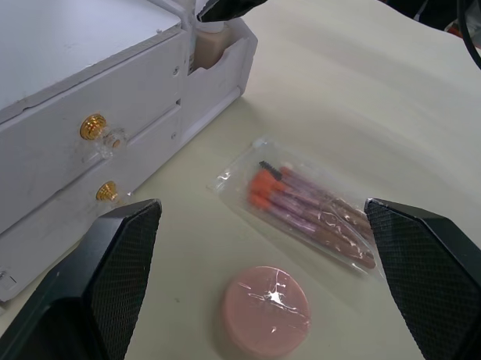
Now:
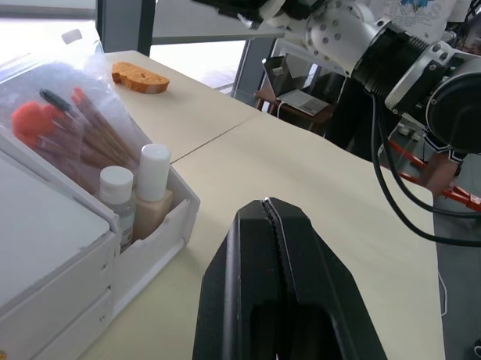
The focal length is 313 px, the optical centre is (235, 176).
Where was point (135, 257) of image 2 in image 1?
[199, 85]
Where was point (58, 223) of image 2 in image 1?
[131, 13]
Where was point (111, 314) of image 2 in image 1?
[179, 139]
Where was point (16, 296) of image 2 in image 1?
[107, 58]
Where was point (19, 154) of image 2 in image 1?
out of view
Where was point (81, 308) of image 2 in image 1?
[158, 111]
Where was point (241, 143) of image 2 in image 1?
[291, 9]
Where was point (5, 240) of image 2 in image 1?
[86, 21]
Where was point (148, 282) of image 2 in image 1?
[209, 120]
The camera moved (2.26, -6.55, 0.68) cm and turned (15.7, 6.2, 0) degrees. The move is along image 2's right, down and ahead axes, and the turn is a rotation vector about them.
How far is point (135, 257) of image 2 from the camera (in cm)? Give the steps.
In image 1: (199, 85)
Lens distortion: small
Without the rotation = (199, 85) rotated by (-15.7, -6.2, 0) degrees = (166, 172)
Parallax in y = 172 − 257 = -85 px
Pixels from centre = 172 − 176 = -4 px
Depth = (focal length × move down − pixels from centre × move ahead) / parallax = (313 × (-6.55) − (-4) × 0.68) / (-85) = (-2050.15 − (-2.72)) / (-85) = -2047.43 / (-85) = 24.1 cm
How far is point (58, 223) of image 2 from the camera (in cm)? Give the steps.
In image 1: (131, 13)
Lens distortion: small
Without the rotation = (131, 13) rotated by (-15.7, -6.2, 0) degrees = (104, 106)
Parallax in y = 106 − 223 = -117 px
Pixels from centre = 106 − 176 = -70 px
Depth = (focal length × move down − pixels from centre × move ahead) / parallax = (313 × (-6.55) − (-70) × 0.68) / (-117) = (-2050.15 − (-47.6)) / (-117) = -2002.55 / (-117) = 17.1 cm
